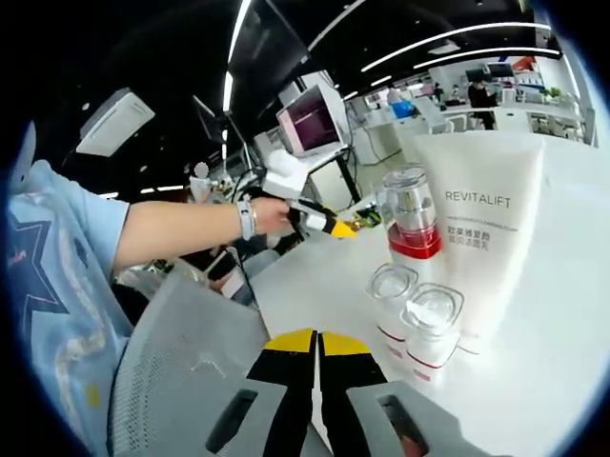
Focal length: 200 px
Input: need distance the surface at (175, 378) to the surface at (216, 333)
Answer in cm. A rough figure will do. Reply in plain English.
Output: The vector from the surface at (175, 378) to the surface at (216, 333) has a length of 10 centimetres.
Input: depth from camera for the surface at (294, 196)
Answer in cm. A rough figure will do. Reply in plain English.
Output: The distance between the lens and the surface at (294, 196) is 33 centimetres.
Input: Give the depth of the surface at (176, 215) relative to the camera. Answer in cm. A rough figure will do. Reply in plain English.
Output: From the viewpoint of this photo, the surface at (176, 215) is 25 centimetres away.
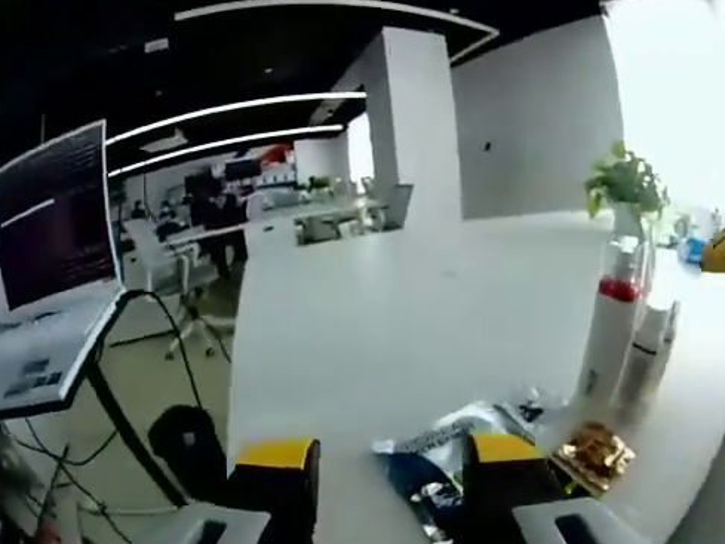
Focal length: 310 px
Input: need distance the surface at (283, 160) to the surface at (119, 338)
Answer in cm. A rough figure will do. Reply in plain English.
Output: The vector from the surface at (283, 160) to the surface at (119, 338) has a length of 362 centimetres.
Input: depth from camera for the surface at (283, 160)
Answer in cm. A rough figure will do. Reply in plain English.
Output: The distance between the lens and the surface at (283, 160) is 472 centimetres.
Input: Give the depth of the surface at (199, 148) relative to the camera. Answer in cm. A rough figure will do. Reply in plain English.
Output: From the viewpoint of this photo, the surface at (199, 148) is 437 centimetres away.
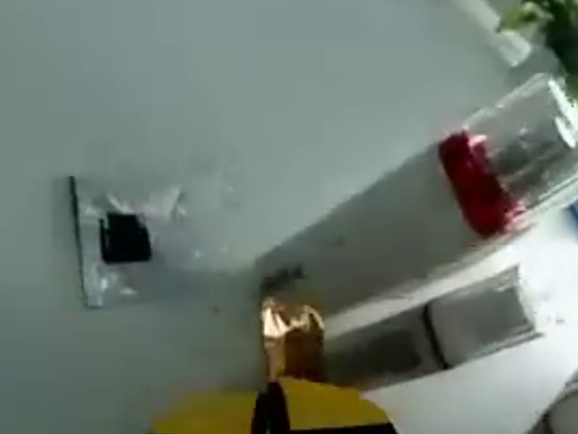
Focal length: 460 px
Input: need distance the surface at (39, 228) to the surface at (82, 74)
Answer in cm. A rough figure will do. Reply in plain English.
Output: The vector from the surface at (39, 228) to the surface at (82, 74) has a length of 9 centimetres.
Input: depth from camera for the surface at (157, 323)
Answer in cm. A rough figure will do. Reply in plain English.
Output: The distance between the lens and the surface at (157, 323) is 18 centimetres.
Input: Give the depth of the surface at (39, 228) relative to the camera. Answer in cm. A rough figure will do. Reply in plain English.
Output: From the viewpoint of this photo, the surface at (39, 228) is 16 centimetres away.
